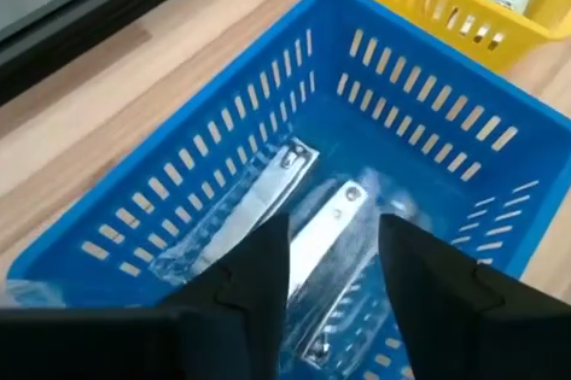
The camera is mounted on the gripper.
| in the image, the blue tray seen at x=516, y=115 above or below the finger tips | above |
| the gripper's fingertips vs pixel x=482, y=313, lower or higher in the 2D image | higher |
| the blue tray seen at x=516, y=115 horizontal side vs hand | right |
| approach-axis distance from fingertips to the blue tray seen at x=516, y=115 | 3.9 centimeters |
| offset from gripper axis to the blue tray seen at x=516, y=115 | 6.6 centimeters to the right, 2.5 centimeters up |
